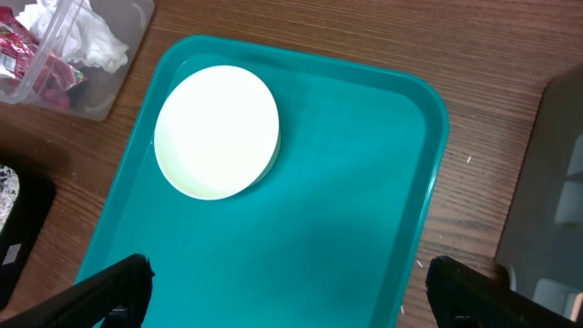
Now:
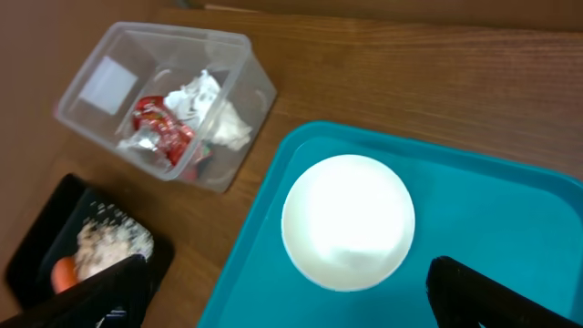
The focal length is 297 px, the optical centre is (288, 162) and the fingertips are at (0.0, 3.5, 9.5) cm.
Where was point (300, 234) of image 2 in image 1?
[169, 152]
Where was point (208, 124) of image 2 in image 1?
[62, 39]
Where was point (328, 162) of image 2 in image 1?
[198, 76]
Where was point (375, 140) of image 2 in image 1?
[255, 53]
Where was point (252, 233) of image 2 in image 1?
[135, 160]
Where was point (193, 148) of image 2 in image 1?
[36, 66]
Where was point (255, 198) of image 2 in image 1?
[135, 122]
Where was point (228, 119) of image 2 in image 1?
[99, 37]
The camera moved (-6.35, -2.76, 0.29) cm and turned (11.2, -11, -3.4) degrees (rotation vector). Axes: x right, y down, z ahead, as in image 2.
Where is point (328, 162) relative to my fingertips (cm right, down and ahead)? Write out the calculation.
Same point in image 1: (198, 76)
Lens distortion: small
Without the rotation = (198, 76) rotated by (-11.2, 11, 3.4) degrees = (263, 135)
Disparity in x = 263 - 328 = -65 px
Pixels from centre = 263 - 288 = -25 px
Depth = (focal length * move right - pixels from centre * move ahead) / disparity = (297 * (-6.35) - (-25) * 0.29) / (-65) = (-1885.95 - (-7.25)) / (-65) = -1878.7 / (-65) = 28.9 cm
Right of the camera = (x - centre x) * depth / focal length = (328 - 288) * 28.9 / 297 = 3.9 cm
Down from the camera = (y - centre y) * depth / focal length = (162 - 162) * 28.9 / 297 = 0.0 cm
Offset = (right, down, depth) - fingertips = (3.9, 0.0, 28.9) - (0.0, 3.5, 9.5) = (3.9, -3.5, 19.4) cm
Between the fingers? no
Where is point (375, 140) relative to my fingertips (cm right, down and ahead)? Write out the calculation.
Same point in image 1: (255, 53)
Lens distortion: small
Without the rotation = (255, 53) rotated by (-11.2, 11, 3.4) degrees = (317, 115)
Disparity in x = 317 - 375 = -58 px
Pixels from centre = 317 - 288 = 29 px
Depth = (focal length * move right - pixels from centre * move ahead) / disparity = (297 * (-6.35) - 29 * 0.29) / (-58) = (-1885.95 - 8.41) / (-58) = -1894.36 / (-58) = 32.7 cm
Right of the camera = (x - centre x) * depth / focal length = (375 - 288) * 32.7 / 297 = 9.6 cm
Down from the camera = (y - centre y) * depth / focal length = (140 - 162) * 32.7 / 297 = -2.4 cm
Offset = (right, down, depth) - fingertips = (9.6, -2.4, 32.7) - (0.0, 3.5, 9.5) = (9.6, -5.9, 23.2) cm
Between the fingers? no
